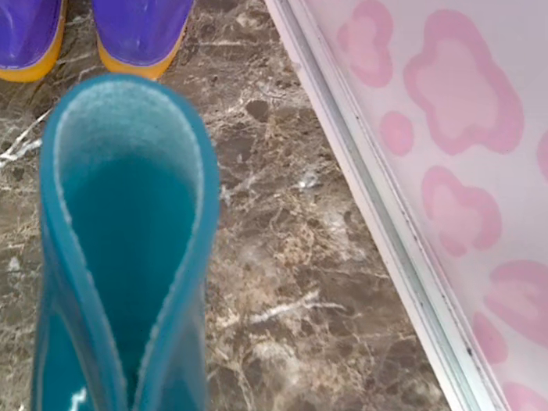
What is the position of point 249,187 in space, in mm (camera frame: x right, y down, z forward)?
(-19, -12, 367)

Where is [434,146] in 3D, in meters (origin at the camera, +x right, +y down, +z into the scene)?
(0.104, -0.041, 0.417)

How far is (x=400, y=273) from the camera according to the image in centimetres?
38.5

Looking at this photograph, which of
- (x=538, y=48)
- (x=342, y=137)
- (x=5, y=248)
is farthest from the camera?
(x=342, y=137)

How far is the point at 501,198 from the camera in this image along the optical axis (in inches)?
15.18

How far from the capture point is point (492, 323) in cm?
43.0

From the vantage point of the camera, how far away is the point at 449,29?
1.211 feet

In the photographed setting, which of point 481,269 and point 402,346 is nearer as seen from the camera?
point 402,346

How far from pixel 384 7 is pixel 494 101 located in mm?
101

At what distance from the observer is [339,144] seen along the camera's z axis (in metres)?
0.397

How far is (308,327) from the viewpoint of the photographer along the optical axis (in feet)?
1.177

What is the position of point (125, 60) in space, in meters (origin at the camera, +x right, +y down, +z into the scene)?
(-0.096, -0.089, 0.327)

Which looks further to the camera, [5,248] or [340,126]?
[340,126]

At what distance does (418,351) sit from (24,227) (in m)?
0.260

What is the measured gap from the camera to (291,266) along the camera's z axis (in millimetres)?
365

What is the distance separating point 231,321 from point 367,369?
0.288ft

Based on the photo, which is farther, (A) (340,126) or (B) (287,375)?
(A) (340,126)

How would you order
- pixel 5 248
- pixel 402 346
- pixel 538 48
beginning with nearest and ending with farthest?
pixel 5 248, pixel 538 48, pixel 402 346

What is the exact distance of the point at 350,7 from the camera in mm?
438

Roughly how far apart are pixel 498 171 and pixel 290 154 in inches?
4.86

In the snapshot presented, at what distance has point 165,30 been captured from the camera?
309mm

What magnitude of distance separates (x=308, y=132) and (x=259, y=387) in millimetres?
163

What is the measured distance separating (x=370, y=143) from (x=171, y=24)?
0.200 metres
